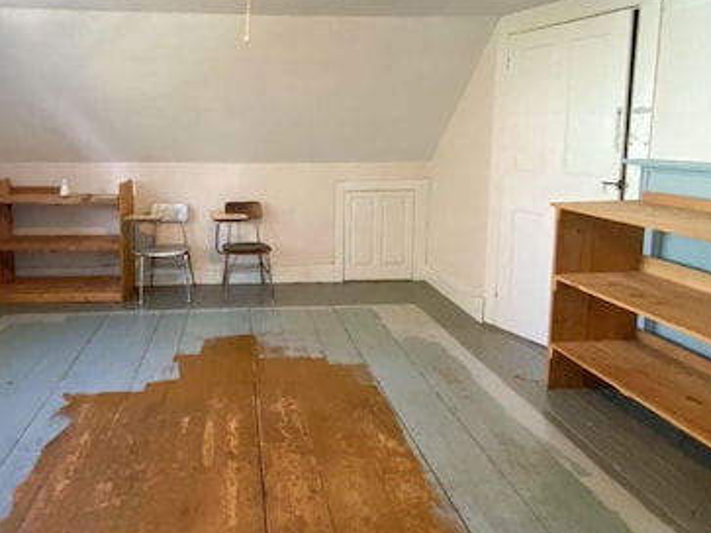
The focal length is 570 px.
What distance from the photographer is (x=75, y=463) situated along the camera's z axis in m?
2.10

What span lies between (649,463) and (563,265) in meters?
0.87

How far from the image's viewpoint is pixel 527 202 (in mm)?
3577

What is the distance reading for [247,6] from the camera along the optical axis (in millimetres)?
3106

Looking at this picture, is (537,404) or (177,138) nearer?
(537,404)

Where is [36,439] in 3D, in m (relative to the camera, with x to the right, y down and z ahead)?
(-1.31, 0.71, 2.23)

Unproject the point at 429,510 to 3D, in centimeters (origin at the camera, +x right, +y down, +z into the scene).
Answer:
(22, 80, 205)

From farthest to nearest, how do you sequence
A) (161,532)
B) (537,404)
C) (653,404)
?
(537,404) > (653,404) > (161,532)

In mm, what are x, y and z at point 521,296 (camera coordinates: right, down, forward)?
(981, 163, 3718)

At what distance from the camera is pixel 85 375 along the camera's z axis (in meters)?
2.84

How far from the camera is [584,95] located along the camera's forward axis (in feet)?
10.3

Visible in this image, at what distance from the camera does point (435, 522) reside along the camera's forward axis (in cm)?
199

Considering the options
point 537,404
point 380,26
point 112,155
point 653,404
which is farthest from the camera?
point 112,155

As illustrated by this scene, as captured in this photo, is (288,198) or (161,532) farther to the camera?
(288,198)

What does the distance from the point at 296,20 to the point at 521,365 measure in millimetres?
2407

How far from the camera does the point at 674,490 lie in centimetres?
230

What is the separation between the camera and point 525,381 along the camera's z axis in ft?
10.3

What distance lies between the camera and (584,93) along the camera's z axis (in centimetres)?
315

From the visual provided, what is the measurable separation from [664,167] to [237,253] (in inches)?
111

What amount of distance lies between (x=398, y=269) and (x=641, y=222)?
275 centimetres

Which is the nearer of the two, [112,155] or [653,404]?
[653,404]

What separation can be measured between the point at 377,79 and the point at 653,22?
66.0 inches

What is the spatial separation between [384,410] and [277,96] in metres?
2.32
